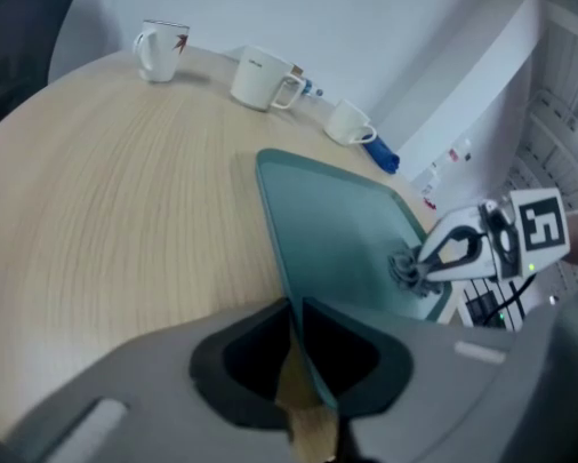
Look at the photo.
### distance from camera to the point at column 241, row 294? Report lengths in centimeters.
10.4 cm

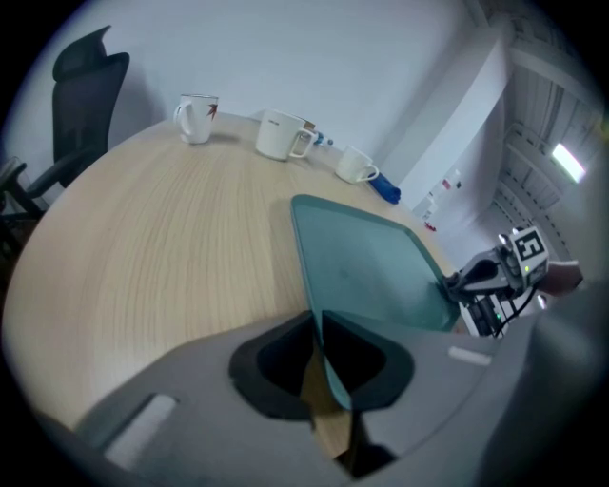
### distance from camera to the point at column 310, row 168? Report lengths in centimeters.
34.0 cm

